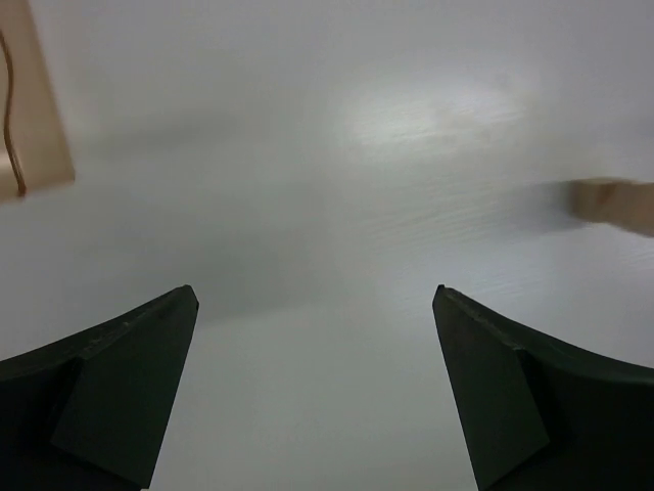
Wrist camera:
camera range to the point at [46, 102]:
26 centimetres.
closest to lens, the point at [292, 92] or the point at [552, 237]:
The point at [292, 92].
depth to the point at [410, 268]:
33 centimetres.
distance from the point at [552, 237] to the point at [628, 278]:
9 centimetres.
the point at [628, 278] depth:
35 centimetres.
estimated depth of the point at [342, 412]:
35 centimetres.
